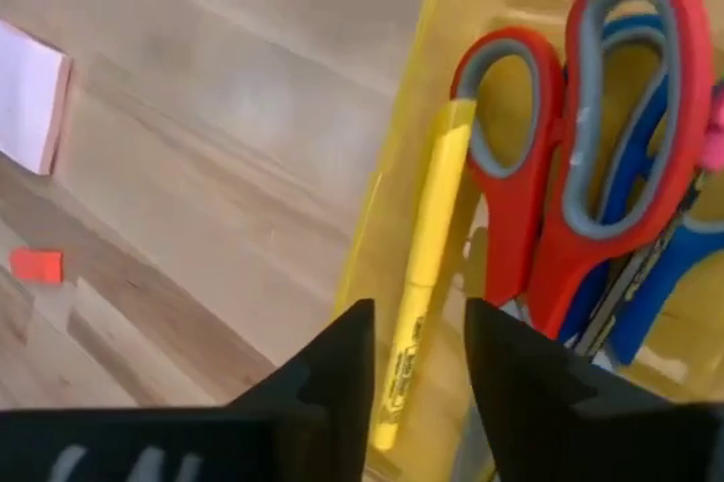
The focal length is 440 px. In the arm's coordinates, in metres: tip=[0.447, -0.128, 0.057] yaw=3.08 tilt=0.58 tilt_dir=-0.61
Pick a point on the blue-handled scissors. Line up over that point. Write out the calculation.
Blue-handled scissors: pixel (692, 247)
Going straight down, the gripper lands at: (487, 282)
Offset right in the picture ≈ 0.060 m
Offset up in the picture ≈ 0.016 m
Picture right, in the arm's axes = (cos(yaw), sin(yaw)) = (cos(3.08), sin(3.08)) = (-0.998, 0.062)
Picture up, in the arm's axes = (-sin(yaw), cos(yaw)) = (-0.062, -0.998)
Move = offset right × picture right + offset up × picture up = 0.060 × (-0.998, 0.062) + 0.016 × (-0.062, -0.998) = (-0.061, -0.012) m
New position = tip + move = (0.447, -0.128) + (-0.061, -0.012) = (0.386, -0.140) m
Length of the move = √((-0.061)² + (-0.012)²) = 0.062 m
Already lined up (within 0.02 m)? 0.062 ≥ 0.02, so no
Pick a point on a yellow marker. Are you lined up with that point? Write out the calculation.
Yellow marker: pixel (418, 273)
Going straight down, the gripper lands at: (487, 282)
Offset right in the picture ≈ -0.021 m
Offset up in the picture ≈ 0.003 m
Picture right, in the arm's axes = (cos(yaw), sin(yaw)) = (cos(3.08), sin(3.08)) = (-0.998, 0.062)
Picture up, in the arm's axes = (-sin(yaw), cos(yaw)) = (-0.062, -0.998)
Move = offset right × picture right + offset up × picture up = -0.021 × (-0.998, 0.062) + 0.003 × (-0.062, -0.998) = (0.021, -0.004) m
New position = tip + move = (0.447, -0.128) + (0.021, -0.004) = (0.468, -0.132) m
Length of the move = √(0.021² + (-0.004)²) = 0.021 m
Lined up (within 0.02 m)? 0.021 ≥ 0.02, so no
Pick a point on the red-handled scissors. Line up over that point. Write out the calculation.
Red-handled scissors: pixel (535, 201)
Going straight down, the gripper lands at: (487, 282)
Offset right in the picture ≈ 0.019 m
Offset up in the picture ≈ 0.028 m
Picture right, in the arm's axes = (cos(yaw), sin(yaw)) = (cos(3.08), sin(3.08)) = (-0.998, 0.062)
Picture up, in the arm's axes = (-sin(yaw), cos(yaw)) = (-0.062, -0.998)
Move = offset right × picture right + offset up × picture up = 0.019 × (-0.998, 0.062) + 0.028 × (-0.062, -0.998) = (-0.021, -0.027) m
New position = tip + move = (0.447, -0.128) + (-0.021, -0.027) = (0.426, -0.155) m
Length of the move = √((-0.021)² + (-0.027)²) = 0.034 m
Already lined up (within 0.02 m)? 0.034 ≥ 0.02, so no
